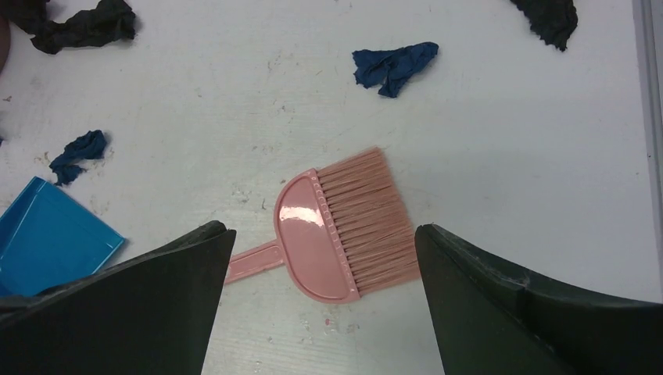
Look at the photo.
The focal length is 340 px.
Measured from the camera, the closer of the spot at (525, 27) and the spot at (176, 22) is the spot at (525, 27).
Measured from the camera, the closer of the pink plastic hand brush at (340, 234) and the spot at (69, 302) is the spot at (69, 302).
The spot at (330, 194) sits 304 mm from the camera.
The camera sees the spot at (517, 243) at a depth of 279 mm.
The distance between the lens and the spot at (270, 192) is 320 mm.
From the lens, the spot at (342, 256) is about 290 mm away.
